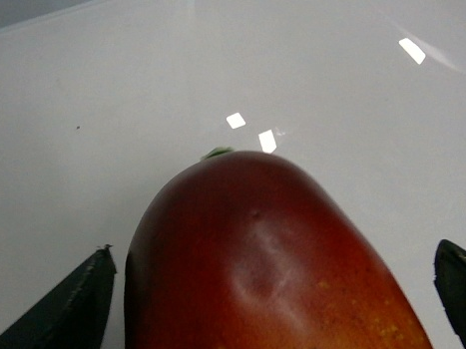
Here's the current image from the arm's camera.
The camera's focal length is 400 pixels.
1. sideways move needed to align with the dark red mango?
With respect to the gripper tips, the lateral displacement of the dark red mango is 5mm to the left.
